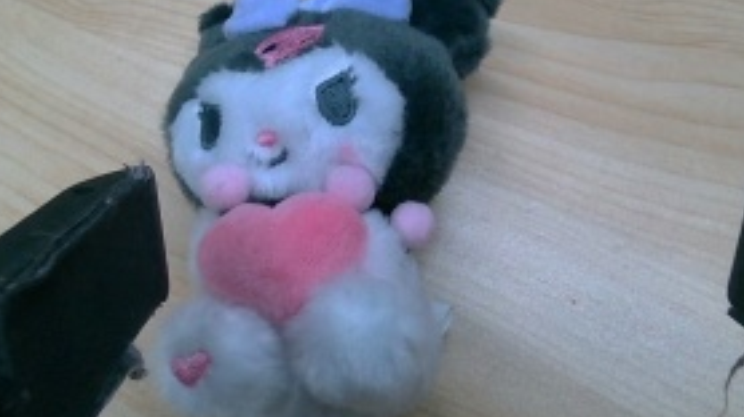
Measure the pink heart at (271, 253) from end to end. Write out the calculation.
Actual size ~ 2.8 cm
Endpoints: (219, 297), (339, 199)
Size in the image = sqrt((339 - 219)**2 + (297 - 199)**2) = 155 px
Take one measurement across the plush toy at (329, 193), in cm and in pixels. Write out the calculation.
Actual size ~ 5.9 cm
Endpoints: (174, 169), (430, 210)
Size in the image = sqrt((430 - 174)**2 + (210 - 169)**2) = 259 px
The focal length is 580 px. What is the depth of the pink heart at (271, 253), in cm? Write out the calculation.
Depth = focal length * actual size / size in the image = 580 * 2.8 / 155 = 10.5 cm
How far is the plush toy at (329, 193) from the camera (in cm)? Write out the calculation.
Depth = focal length * actual size / size in the image = 580 * 5.9 / 259 = 13.2 cm
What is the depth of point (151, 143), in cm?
17.2
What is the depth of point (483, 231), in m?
0.163
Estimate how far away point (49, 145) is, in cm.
17.1
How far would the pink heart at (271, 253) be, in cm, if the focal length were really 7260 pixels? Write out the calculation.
Depth = focal length * actual size / size in the image = 7260 * 2.8 / 155 = 131.1 cm
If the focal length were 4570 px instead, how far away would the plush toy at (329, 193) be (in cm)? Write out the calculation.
Depth = focal length * actual size / size in the image = 4570 * 5.9 / 259 = 104.1 cm
